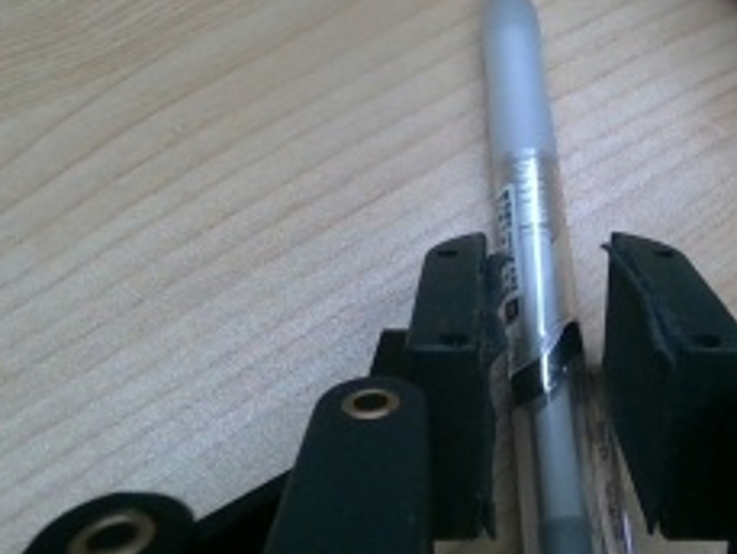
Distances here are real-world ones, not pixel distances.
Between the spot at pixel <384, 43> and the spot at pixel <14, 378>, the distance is 8.9 cm.
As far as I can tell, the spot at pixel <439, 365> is 7.2 cm from the camera.
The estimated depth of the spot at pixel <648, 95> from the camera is 12.9 cm.
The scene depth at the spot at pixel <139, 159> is 13.6 cm.
